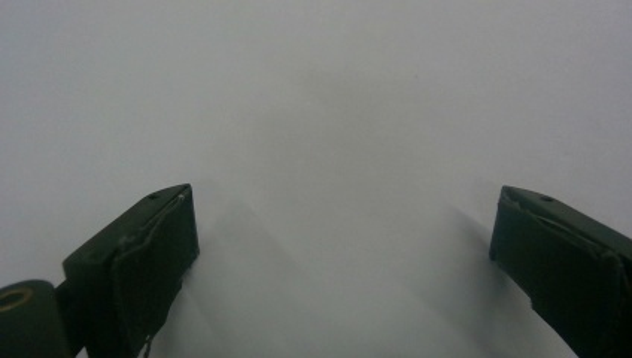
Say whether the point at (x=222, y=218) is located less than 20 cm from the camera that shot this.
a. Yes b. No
a
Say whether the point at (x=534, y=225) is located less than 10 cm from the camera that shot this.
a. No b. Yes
b
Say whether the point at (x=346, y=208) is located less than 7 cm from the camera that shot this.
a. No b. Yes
a
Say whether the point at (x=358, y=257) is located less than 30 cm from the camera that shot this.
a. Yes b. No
a
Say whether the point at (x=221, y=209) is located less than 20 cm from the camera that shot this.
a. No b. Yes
b
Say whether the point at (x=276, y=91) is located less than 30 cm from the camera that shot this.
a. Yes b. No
a
